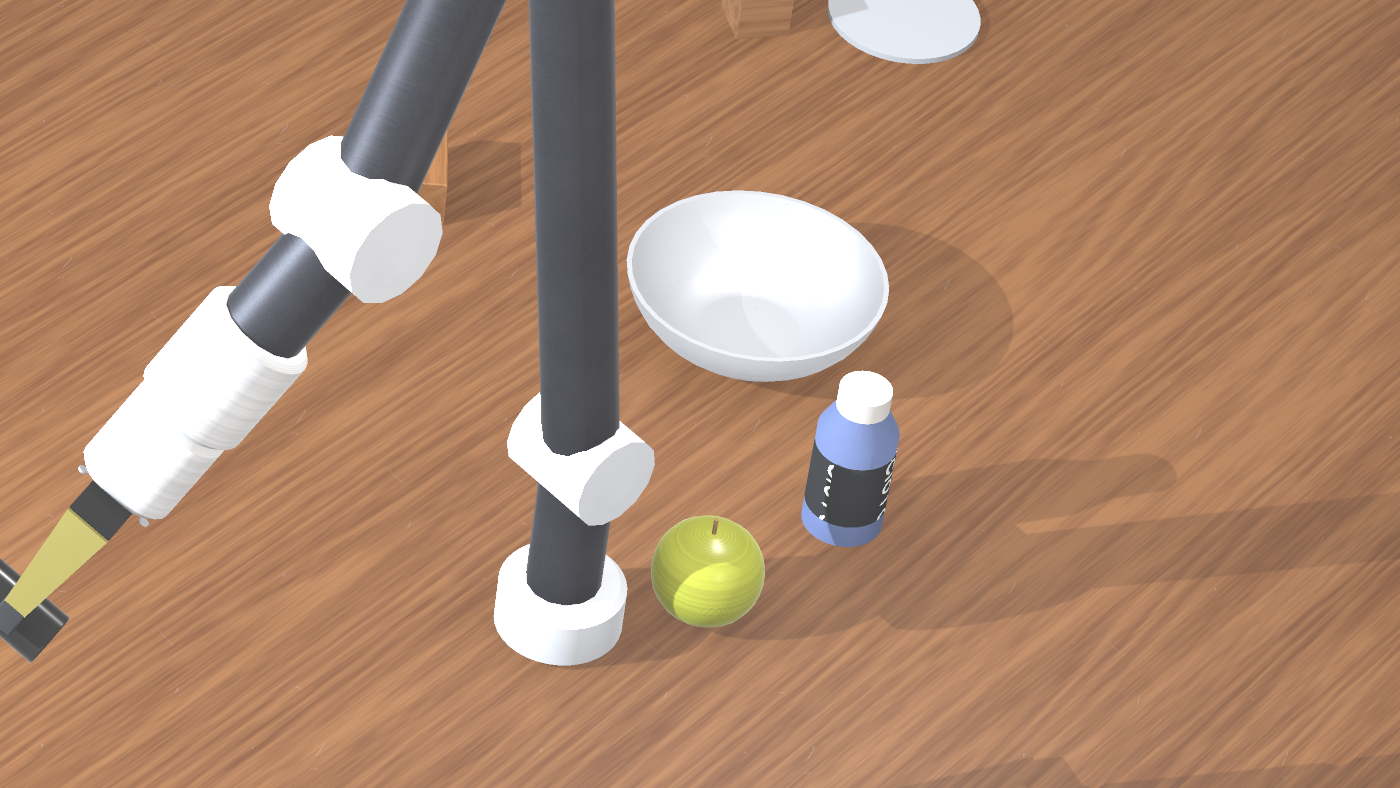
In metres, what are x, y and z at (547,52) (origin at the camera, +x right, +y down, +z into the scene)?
(-0.073, -0.163, 2.242)

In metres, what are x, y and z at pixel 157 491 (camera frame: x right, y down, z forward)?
(-0.249, 0.045, 2.151)

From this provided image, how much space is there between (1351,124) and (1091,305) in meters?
0.273

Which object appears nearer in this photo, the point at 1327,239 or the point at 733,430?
the point at 733,430

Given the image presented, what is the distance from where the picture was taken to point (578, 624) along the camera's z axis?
2.514 meters

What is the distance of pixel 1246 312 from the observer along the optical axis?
9.295 ft

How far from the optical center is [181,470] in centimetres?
214.6

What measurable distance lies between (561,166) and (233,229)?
0.528 meters

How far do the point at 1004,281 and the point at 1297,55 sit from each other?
12.96 inches

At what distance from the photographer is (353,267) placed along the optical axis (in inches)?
81.90

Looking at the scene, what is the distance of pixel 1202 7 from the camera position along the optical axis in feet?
10.056

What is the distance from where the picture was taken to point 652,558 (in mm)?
2560

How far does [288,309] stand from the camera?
2.110 metres

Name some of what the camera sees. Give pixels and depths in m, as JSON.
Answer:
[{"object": "bottle", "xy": [852, 463], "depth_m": 2.592}]

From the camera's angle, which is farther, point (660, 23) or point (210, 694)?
point (660, 23)

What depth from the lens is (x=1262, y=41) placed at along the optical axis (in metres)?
3.045

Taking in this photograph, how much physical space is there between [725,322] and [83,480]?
15.83 inches

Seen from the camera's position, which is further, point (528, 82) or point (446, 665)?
point (528, 82)
